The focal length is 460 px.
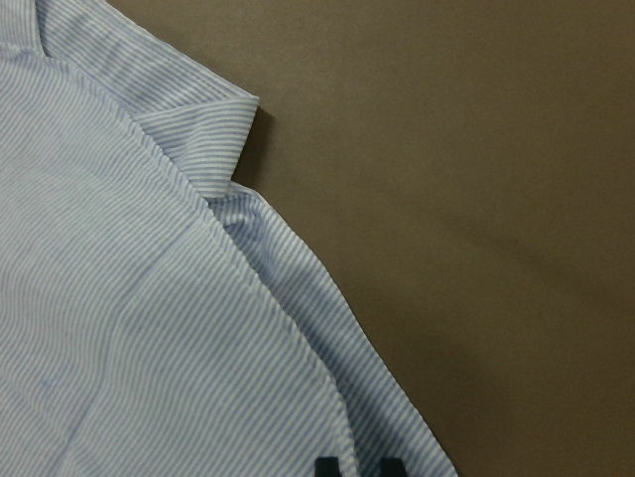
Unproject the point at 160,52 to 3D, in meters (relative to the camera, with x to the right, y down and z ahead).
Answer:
(-0.074, -0.087, 0.215)

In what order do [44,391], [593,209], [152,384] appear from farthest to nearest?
[44,391] > [152,384] > [593,209]

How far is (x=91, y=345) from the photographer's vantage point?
7.74 inches

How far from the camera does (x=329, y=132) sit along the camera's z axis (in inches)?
7.60

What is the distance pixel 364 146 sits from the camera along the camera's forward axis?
18.8 cm

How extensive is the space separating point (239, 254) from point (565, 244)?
12.3 cm

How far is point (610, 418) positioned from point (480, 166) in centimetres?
9.8

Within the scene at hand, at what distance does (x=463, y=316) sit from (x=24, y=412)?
0.665 feet

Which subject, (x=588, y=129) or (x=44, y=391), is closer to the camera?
(x=588, y=129)

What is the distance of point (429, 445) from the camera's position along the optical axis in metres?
0.164

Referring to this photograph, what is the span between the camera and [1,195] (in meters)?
0.212

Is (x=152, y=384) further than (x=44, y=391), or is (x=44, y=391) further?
(x=44, y=391)

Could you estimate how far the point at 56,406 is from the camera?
0.207 metres

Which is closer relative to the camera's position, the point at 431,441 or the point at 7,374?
the point at 431,441

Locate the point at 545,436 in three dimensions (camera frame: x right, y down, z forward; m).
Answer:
(0.078, 0.069, 0.158)

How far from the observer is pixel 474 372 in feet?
0.547

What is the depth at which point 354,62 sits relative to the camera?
0.194 m

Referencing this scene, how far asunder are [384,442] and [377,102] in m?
0.132

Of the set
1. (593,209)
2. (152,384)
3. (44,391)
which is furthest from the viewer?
(44,391)

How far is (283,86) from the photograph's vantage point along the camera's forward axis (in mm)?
202

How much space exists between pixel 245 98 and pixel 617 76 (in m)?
0.143

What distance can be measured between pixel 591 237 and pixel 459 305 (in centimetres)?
5.2

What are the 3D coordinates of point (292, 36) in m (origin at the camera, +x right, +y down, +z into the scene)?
(-0.012, -0.089, 0.203)
